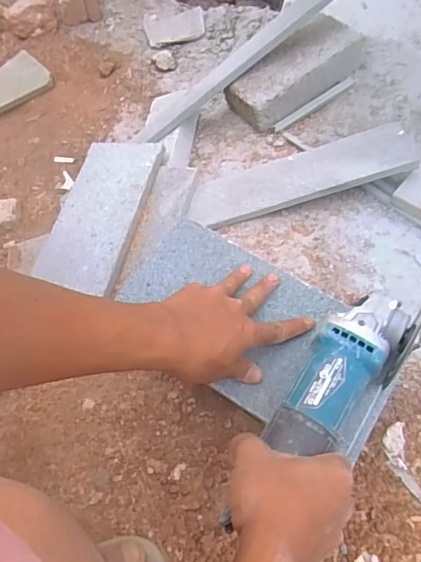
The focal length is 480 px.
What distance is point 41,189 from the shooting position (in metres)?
0.837

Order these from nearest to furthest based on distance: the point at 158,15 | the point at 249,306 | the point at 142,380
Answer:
1. the point at 249,306
2. the point at 142,380
3. the point at 158,15

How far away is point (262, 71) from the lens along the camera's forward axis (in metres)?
0.737

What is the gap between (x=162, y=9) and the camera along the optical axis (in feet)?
3.312

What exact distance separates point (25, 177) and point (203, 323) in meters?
0.574

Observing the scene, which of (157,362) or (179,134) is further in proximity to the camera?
(179,134)

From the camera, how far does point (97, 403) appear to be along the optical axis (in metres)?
0.568

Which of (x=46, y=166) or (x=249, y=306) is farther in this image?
(x=46, y=166)

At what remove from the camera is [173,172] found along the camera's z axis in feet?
2.306

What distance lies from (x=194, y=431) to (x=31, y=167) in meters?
0.574

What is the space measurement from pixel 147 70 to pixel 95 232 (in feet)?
1.441

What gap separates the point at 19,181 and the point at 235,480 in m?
0.685

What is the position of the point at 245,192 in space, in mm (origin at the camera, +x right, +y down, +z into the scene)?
(48, -121, 661)

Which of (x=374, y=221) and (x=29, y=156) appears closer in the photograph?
(x=374, y=221)

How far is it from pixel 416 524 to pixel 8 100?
0.938 m

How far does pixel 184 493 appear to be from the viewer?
503mm

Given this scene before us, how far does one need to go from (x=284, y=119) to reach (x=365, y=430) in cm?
48.2

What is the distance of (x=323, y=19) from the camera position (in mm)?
756

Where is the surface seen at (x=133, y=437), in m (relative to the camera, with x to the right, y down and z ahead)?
(-0.084, 0.171, 0.536)

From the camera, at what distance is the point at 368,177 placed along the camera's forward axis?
62.6cm

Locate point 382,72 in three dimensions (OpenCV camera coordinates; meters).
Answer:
(0.277, -0.335, 0.760)

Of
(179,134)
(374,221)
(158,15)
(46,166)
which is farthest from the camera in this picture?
(158,15)

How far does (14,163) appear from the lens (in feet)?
2.854
